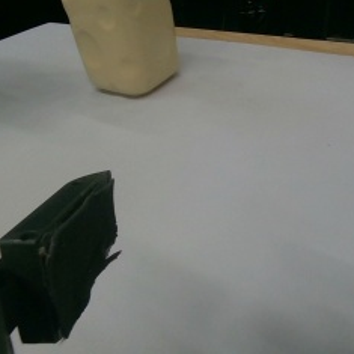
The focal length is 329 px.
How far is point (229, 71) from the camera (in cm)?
37.7
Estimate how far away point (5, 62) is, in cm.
47.3
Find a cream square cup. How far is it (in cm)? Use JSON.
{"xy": [122, 38], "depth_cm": 30.0}
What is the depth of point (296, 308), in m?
0.158
